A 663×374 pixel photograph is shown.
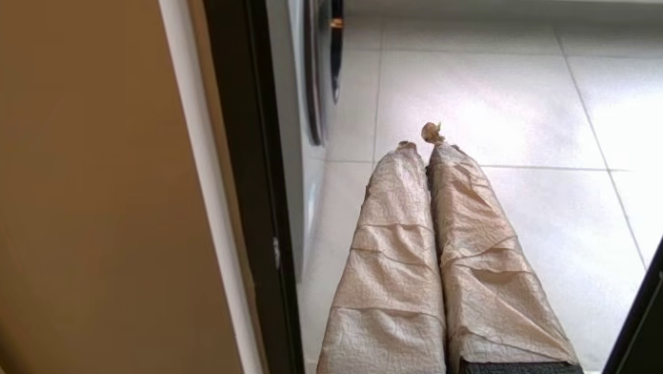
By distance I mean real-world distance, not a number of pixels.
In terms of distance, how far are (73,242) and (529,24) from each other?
5.723 ft

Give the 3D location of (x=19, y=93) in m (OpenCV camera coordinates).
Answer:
(-0.247, -0.074, 0.505)

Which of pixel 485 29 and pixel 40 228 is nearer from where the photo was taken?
pixel 40 228

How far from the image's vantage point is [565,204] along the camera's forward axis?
141.3cm

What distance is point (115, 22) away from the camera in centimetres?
45.8

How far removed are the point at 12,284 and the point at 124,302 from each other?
112 millimetres

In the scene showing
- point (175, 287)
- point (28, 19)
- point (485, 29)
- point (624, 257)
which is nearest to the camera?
point (28, 19)

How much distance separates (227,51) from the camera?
54.8 cm

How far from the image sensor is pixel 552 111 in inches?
65.97

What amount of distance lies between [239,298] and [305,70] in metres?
0.424

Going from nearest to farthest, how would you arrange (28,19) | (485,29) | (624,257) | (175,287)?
1. (28,19)
2. (175,287)
3. (624,257)
4. (485,29)

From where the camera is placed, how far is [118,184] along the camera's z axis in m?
0.560

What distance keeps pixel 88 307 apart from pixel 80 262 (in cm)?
7.1

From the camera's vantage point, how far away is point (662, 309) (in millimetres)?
741

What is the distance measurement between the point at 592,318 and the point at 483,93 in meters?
0.795

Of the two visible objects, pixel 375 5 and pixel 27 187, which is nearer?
pixel 27 187

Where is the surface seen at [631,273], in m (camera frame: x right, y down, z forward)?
(0.626, 0.180, 1.250)

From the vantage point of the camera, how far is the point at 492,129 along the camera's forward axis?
1.654 meters

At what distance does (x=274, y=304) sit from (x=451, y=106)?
111.9cm

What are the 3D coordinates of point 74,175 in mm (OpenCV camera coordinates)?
(-225, -10, 555)

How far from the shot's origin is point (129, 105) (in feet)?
1.650

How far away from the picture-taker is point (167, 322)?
2.235 ft

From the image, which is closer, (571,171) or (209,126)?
(209,126)
